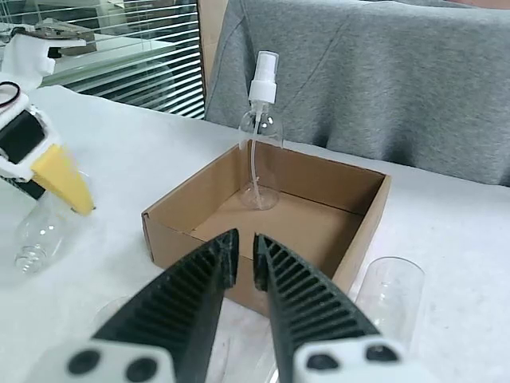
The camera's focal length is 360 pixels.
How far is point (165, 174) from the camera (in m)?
0.434
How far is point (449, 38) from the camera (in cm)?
37.2
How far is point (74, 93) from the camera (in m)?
0.653
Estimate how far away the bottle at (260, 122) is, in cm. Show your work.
True size ≈ 15.1 cm
Opposite edges: (260, 52), (260, 209)
Size in the image = 209 - 52 = 157 px
Depth = focal length · true size / size in the image = 360 · 15.1 / 157 = 34.6 cm
